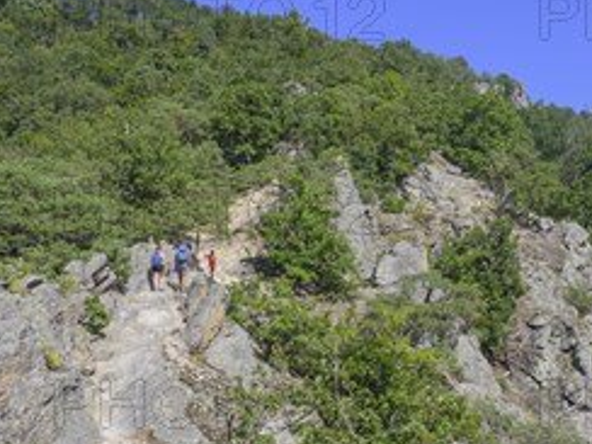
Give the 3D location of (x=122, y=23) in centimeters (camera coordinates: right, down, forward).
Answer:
(-1417, -1616, 7172)

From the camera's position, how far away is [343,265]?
109ft

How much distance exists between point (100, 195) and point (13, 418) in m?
14.3

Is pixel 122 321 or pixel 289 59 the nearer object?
pixel 122 321

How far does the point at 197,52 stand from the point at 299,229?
111 feet

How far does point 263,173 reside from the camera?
39.7m

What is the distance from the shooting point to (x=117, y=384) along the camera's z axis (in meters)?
22.4

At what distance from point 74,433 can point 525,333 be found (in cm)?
2331

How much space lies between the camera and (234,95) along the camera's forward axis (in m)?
43.5

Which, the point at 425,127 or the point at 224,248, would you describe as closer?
the point at 224,248

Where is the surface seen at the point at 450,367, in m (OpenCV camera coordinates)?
(5.52, 5.23, 30.79)

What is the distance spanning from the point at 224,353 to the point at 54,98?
26.8m

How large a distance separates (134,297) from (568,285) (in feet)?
75.6

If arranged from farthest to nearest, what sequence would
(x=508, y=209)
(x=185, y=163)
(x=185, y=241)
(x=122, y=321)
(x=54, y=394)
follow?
(x=508, y=209) → (x=185, y=163) → (x=185, y=241) → (x=122, y=321) → (x=54, y=394)

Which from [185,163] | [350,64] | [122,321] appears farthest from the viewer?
[350,64]

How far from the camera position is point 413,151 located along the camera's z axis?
4706 cm

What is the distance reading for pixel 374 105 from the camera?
50.5m

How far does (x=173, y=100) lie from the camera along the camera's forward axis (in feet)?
156

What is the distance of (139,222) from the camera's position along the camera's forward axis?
102 ft

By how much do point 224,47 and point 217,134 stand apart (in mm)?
23260

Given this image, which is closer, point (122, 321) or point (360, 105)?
point (122, 321)

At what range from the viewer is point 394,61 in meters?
73.1

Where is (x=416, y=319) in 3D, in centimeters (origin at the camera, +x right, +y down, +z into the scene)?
(440, 357, 3161)
